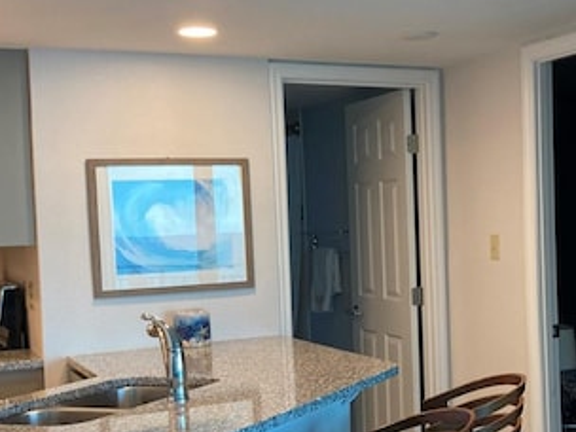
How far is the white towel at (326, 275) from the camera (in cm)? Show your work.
Edges: (326, 247), (326, 312)
Actual span: about 38.4 cm
Span in pixels = 312 - 247 = 65 px
Focal length: about 960 px
Depth = focal length * actual span / span in pixels = 960 * 38.4 / 65 = 567.1 cm
